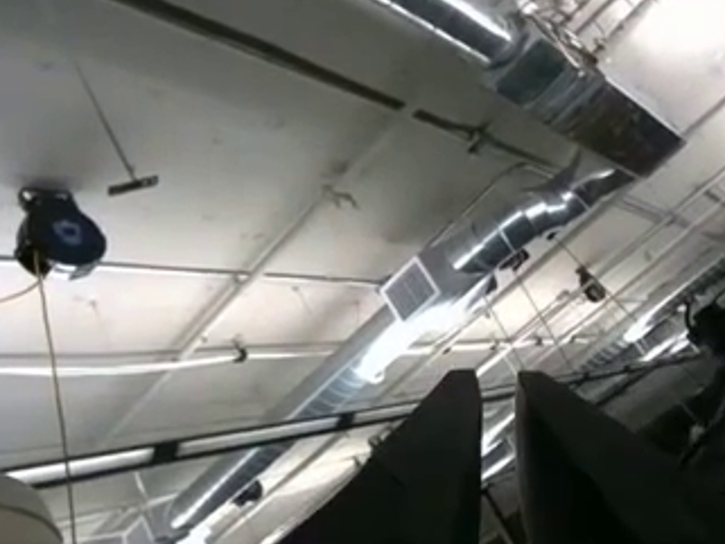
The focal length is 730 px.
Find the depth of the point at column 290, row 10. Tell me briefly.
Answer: 237 cm.
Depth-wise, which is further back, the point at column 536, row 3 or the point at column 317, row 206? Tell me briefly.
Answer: The point at column 317, row 206, it's more distant.
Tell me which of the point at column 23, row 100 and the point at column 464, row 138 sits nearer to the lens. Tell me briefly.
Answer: The point at column 23, row 100.
